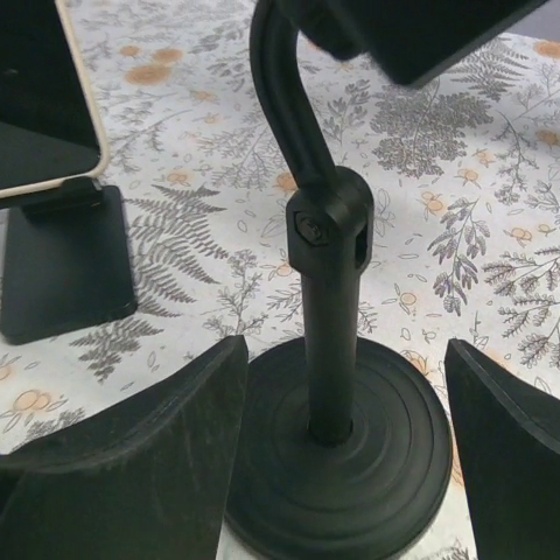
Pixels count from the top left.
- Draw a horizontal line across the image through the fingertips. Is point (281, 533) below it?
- yes
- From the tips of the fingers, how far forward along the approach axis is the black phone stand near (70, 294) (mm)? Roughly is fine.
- 94 millimetres
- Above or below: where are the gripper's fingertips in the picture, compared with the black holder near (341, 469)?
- above
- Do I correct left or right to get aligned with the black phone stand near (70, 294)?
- left
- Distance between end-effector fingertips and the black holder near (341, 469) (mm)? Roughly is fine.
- 91 millimetres
